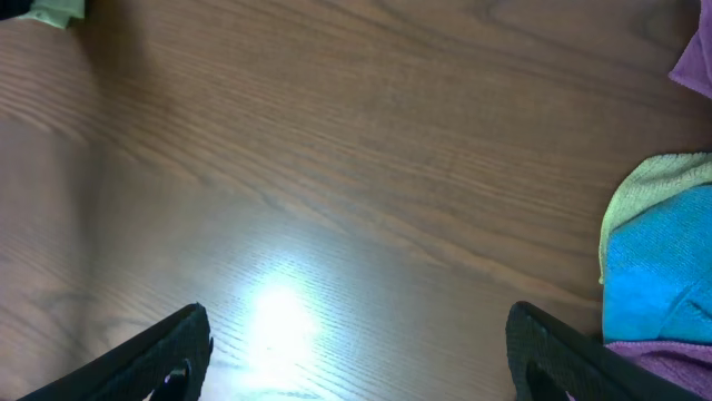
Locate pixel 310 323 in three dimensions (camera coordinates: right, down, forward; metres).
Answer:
(-0.044, 0.132, 0.383)

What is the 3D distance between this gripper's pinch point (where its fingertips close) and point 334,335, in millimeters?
303

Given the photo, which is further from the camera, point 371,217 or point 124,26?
point 124,26

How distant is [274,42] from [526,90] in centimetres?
25.7

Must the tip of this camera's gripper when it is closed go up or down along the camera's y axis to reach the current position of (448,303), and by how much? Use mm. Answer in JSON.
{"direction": "down", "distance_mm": 67}

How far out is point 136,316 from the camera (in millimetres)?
433

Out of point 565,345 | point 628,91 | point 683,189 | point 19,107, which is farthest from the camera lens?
point 19,107

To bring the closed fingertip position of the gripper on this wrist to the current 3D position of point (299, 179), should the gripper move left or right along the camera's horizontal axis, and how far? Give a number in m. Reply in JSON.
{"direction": "left", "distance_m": 0.055}

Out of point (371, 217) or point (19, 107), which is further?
point (19, 107)

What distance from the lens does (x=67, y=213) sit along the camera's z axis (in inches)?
17.78

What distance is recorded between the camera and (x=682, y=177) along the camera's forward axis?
27.8cm

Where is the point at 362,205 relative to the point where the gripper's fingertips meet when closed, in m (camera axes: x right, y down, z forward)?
(0.010, -0.028, 0.271)

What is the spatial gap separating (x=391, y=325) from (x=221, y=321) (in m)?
0.192

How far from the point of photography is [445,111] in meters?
0.345

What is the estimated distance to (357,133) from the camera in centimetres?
36.5

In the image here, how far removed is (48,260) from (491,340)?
541mm

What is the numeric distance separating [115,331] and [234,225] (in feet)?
0.705

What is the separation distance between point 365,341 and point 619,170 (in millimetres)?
284

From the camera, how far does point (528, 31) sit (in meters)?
0.326

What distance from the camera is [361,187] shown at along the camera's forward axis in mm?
366

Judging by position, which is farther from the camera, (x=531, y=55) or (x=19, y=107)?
(x=19, y=107)

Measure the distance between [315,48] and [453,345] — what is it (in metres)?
0.328

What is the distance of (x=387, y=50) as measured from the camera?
0.355 metres

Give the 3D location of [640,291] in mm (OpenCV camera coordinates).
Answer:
(227, 73, 281)

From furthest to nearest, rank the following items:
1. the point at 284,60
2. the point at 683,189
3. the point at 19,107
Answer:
the point at 19,107
the point at 284,60
the point at 683,189

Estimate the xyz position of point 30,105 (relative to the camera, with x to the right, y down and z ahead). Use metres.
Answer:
(-0.413, -0.120, 0.459)

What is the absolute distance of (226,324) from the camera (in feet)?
1.331
